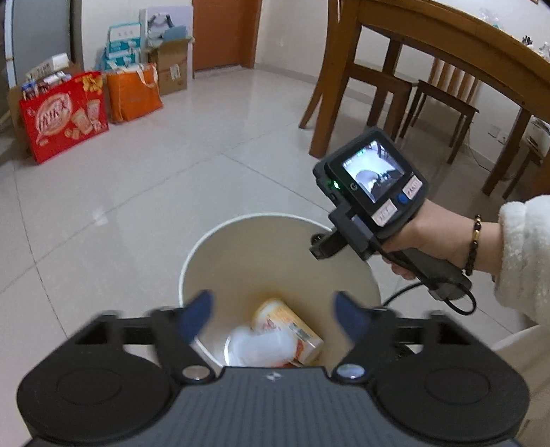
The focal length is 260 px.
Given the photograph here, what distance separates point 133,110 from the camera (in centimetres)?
108.1

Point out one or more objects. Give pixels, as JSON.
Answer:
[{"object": "bin", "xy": [220, 242]}, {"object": "carton", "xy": [294, 330]}]

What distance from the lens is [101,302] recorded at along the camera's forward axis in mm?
457

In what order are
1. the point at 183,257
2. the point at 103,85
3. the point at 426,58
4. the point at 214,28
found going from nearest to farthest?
1. the point at 183,257
2. the point at 103,85
3. the point at 426,58
4. the point at 214,28

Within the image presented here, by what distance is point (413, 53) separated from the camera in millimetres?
1272

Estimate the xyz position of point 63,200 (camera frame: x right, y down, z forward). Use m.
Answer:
(-0.718, -0.085, 0.657)

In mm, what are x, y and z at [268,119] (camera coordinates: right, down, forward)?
(-30, -500, 1179)

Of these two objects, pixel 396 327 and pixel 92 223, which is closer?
pixel 396 327

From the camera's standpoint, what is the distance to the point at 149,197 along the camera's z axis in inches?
27.89

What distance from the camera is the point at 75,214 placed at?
2.039 feet

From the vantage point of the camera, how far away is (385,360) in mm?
61

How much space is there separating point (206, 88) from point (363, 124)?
40.34 inches

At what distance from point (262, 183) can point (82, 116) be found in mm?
936

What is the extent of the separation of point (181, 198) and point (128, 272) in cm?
27.6

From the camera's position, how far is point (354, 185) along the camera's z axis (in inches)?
7.97

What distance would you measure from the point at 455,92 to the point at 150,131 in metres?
1.782

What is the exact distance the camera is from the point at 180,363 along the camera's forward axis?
0.197ft

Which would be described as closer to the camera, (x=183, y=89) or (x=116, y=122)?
(x=116, y=122)
